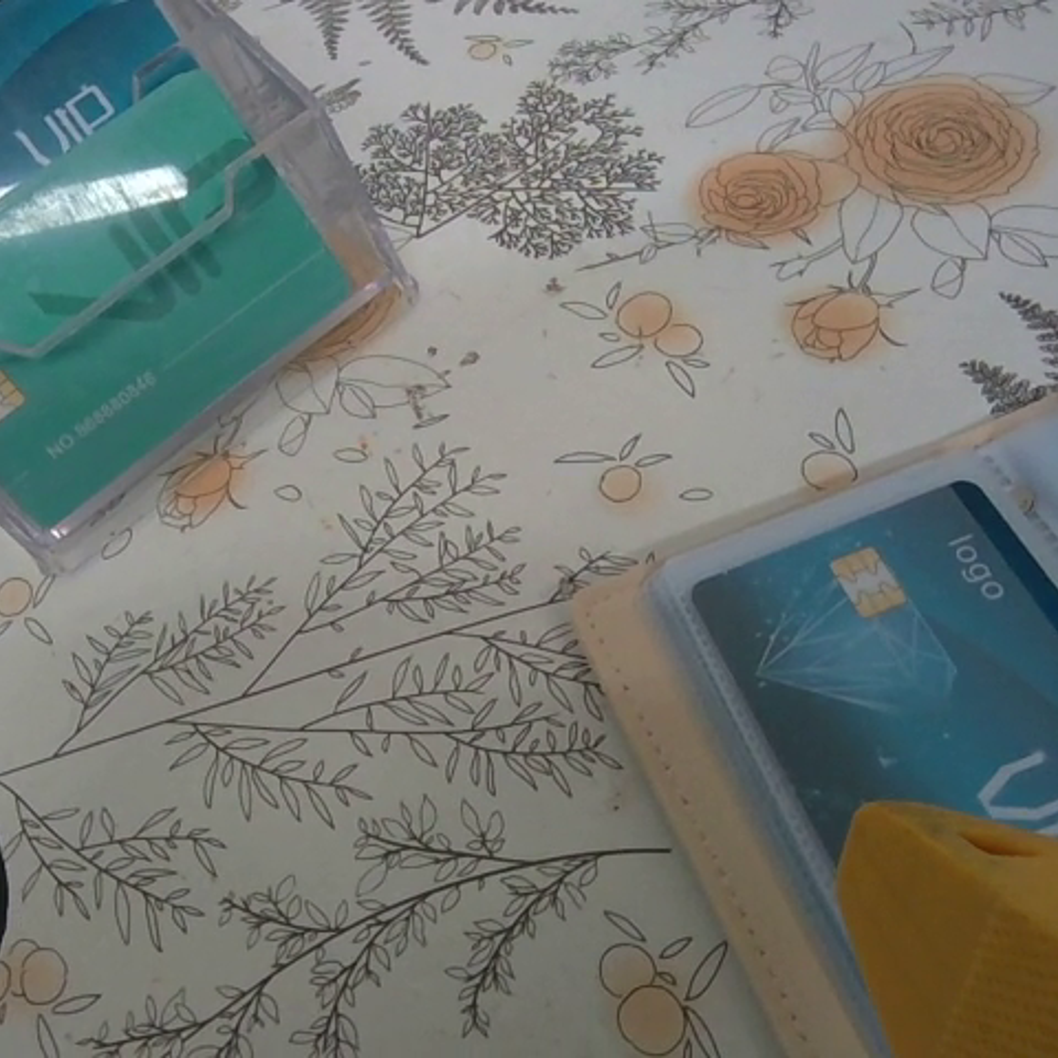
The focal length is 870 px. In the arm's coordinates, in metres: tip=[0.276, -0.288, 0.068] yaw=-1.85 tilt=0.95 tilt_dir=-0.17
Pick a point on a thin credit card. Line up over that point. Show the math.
Thin credit card: pixel (907, 655)
Where the gripper would land: (477, 903)
Error right in the image ≈ 0.074 m
Error up in the image ≈ 0.034 m
Image right, in the arm's axes = (cos(yaw), sin(yaw)) = (cos(-1.85), sin(-1.85)) = (-0.276, -0.961)
Image up, in the arm's axes = (-sin(yaw), cos(yaw)) = (0.961, -0.276)
Move = error right × image right + error up × image up = 0.074 × (-0.276, -0.961) + 0.034 × (0.961, -0.276) = (0.012, -0.080) m
New position = tip + move = (0.276, -0.288) + (0.012, -0.080) = (0.288, -0.368) m
Length of the move = √(0.012² + (-0.080)²) = 0.081 m
Lined up before the move (within 0.02 m)? 0.081 ≥ 0.02, so no
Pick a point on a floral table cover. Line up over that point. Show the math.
Floral table cover: pixel (294, 759)
Where the gripper would land: (477, 903)
Error right in the image ≈ -0.033 m
Error up in the image ≈ 0.026 m
Image right, in the arm's axes = (cos(yaw), sin(yaw)) = (cos(-1.85), sin(-1.85)) = (-0.276, -0.961)
Image up, in the arm's axes = (-sin(yaw), cos(yaw)) = (0.961, -0.276)
Move = error right × image right + error up × image up = -0.033 × (-0.276, -0.961) + 0.026 × (0.961, -0.276) = (0.034, 0.025) m
New position = tip + move = (0.276, -0.288) + (0.034, 0.025) = (0.310, -0.263) m
Length of the move = √(0.034² + 0.025²) = 0.042 m
Lined up before the move (within 0.02 m)? 0.042 ≥ 0.02, so no
